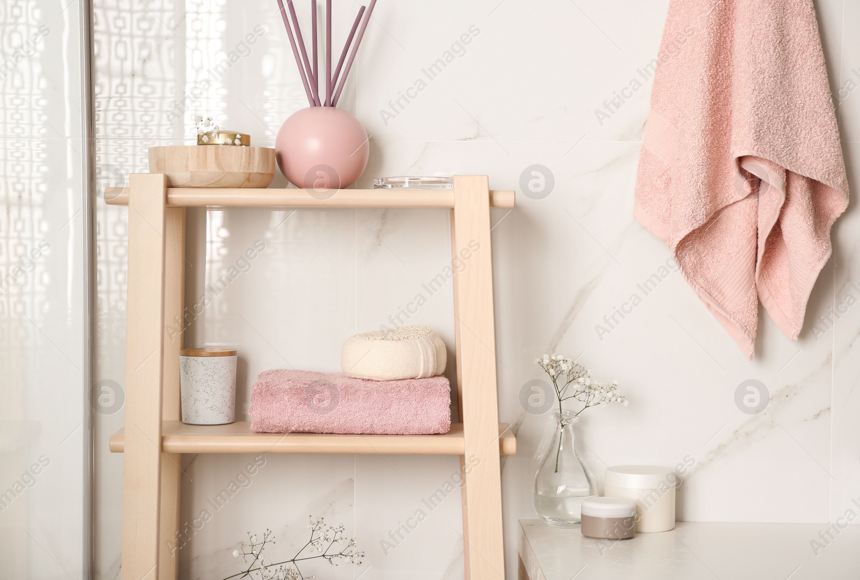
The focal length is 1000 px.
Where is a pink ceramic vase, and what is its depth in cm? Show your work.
Location: (322, 148)
Endpoints: (275, 146), (369, 150)
Size in pixels = sqrt((369 - 275)**2 + (150 - 146)**2) = 94 px
True size ~ 11.1 cm
Depth = focal length * true size / size in pixels = 1000 * 11.1 / 94 = 118.1 cm
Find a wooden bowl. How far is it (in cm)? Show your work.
Location: (213, 165)
Endpoints: (150, 163), (273, 167)
Size in pixels = sqrt((273 - 150)**2 + (167 - 163)**2) = 123 px
True size ~ 14.3 cm
Depth = focal length * true size / size in pixels = 1000 * 14.3 / 123 = 116.3 cm
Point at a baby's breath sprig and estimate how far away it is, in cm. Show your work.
Location: (577, 386)
Endpoints: (541, 357), (625, 406)
Size in pixels = sqrt((625 - 541)**2 + (406 - 357)**2) = 97 px
True size ~ 12.4 cm
Depth = focal length * true size / size in pixels = 1000 * 12.4 / 97 = 127.8 cm
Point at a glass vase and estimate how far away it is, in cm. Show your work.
Location: (561, 474)
Endpoints: (561, 412), (561, 527)
Size in pixels = 527 - 412 = 115 px
True size ~ 14.5 cm
Depth = focal length * true size / size in pixels = 1000 * 14.5 / 115 = 126.1 cm
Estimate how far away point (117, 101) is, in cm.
127.5
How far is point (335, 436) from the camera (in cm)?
114.2
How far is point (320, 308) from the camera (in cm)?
129.2
